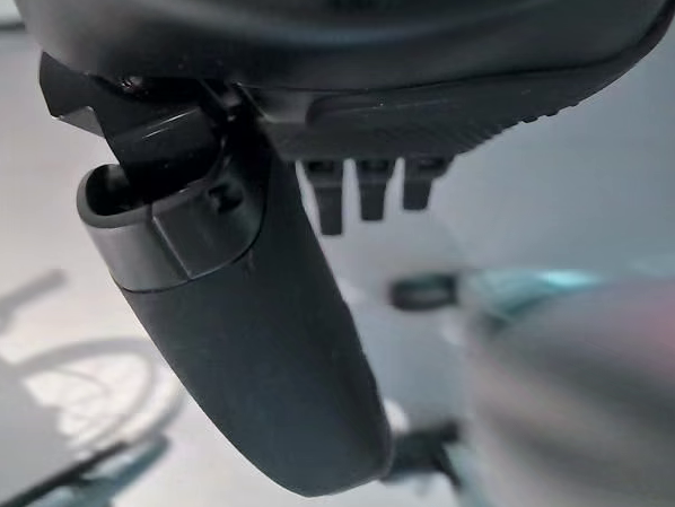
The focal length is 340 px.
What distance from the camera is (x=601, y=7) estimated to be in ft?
0.162

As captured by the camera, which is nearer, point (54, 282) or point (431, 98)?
point (431, 98)

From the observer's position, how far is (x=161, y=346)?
0.070 metres

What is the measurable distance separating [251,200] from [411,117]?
32mm

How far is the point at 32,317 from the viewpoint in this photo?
611mm

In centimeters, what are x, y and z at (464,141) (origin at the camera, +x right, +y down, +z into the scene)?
(2.5, -2.2, 6.8)

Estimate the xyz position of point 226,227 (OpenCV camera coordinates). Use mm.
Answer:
(-20, -5, 60)

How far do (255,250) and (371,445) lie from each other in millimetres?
65

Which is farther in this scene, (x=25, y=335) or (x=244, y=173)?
(x=25, y=335)

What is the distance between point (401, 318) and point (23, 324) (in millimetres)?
685

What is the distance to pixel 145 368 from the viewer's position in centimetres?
58.8

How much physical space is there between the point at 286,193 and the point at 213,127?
0.060 feet

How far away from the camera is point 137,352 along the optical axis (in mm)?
592

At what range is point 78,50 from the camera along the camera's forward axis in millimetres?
46

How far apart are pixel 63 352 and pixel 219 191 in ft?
2.428

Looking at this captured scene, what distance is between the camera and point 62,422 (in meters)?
0.580

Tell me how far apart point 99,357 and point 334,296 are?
0.686 m

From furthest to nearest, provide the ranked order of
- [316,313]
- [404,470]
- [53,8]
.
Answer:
[404,470] → [316,313] → [53,8]

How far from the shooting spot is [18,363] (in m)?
0.599

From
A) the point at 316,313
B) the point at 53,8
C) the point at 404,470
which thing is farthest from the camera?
the point at 404,470

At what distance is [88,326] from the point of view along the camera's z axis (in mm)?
603

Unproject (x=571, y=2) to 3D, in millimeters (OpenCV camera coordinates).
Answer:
(33, -35, 49)

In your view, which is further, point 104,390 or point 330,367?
point 104,390
